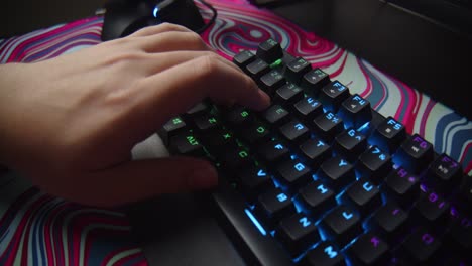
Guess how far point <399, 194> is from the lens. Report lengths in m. ~0.214 m.
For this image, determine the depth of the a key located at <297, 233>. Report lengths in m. ~0.208 m.
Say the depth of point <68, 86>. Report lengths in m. ~0.233 m.
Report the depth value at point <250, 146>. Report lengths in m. ~0.243 m.
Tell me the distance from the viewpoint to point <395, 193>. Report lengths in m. ~0.216 m.
